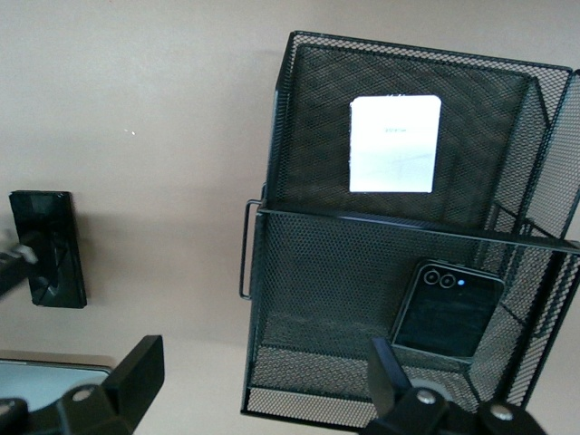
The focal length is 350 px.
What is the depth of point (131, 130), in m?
0.398
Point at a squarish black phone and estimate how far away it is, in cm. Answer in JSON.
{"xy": [448, 311], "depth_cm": 29.0}
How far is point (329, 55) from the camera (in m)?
0.361
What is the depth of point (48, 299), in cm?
46.5
